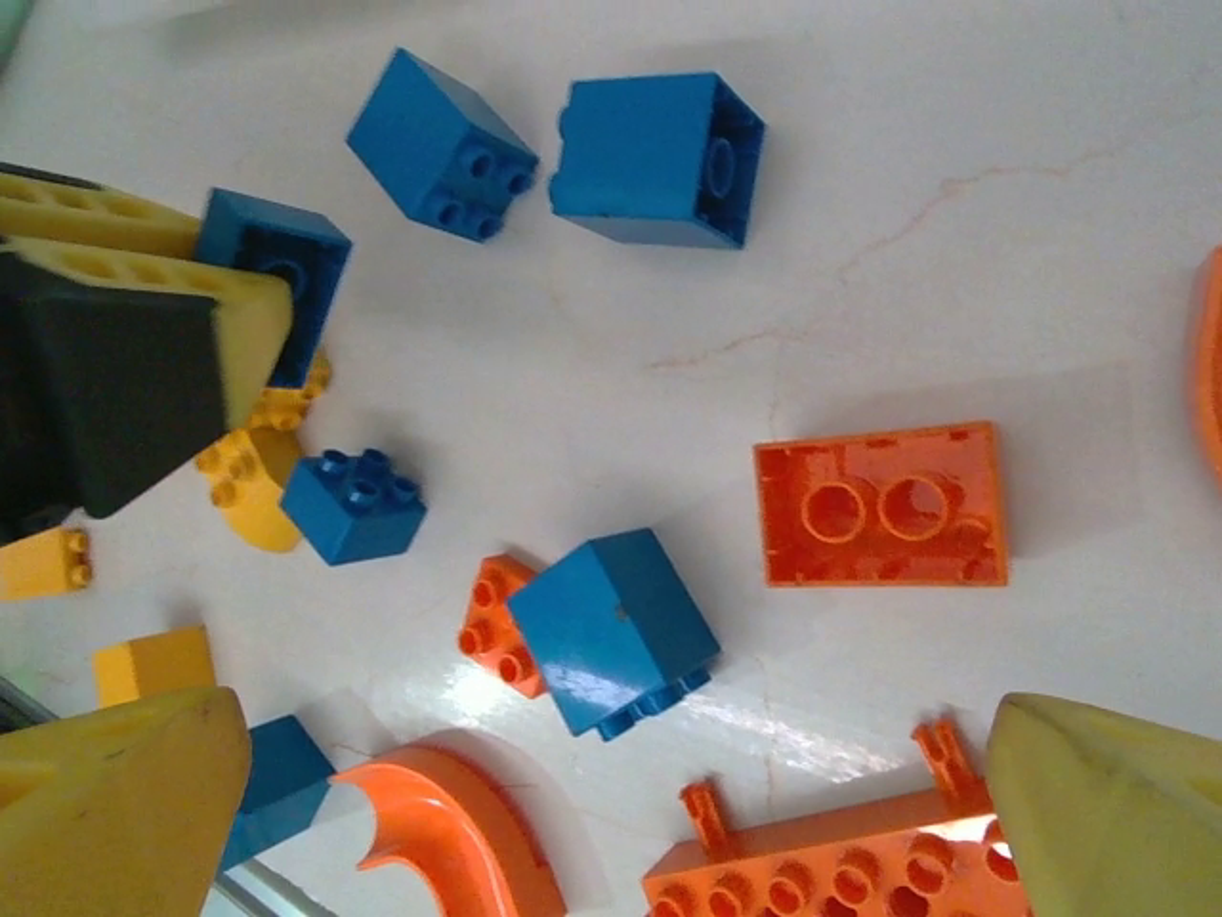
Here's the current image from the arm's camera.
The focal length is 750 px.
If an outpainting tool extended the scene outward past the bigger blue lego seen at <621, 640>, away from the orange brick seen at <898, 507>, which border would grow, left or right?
left
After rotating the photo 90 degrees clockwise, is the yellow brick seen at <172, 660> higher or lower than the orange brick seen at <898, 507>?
higher
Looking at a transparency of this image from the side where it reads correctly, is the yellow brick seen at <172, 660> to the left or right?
left
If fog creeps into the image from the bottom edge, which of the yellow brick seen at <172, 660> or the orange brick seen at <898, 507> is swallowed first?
the yellow brick
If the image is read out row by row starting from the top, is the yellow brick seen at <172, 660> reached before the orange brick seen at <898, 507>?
no
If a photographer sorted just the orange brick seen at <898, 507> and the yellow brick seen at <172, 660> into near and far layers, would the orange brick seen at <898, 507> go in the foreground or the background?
the foreground
